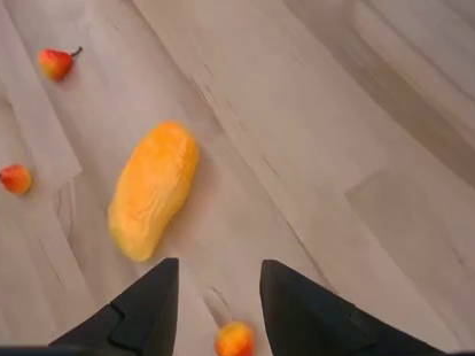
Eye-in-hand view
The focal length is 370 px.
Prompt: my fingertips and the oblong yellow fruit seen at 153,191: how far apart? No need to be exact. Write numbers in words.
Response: one hundred ninety-three millimetres

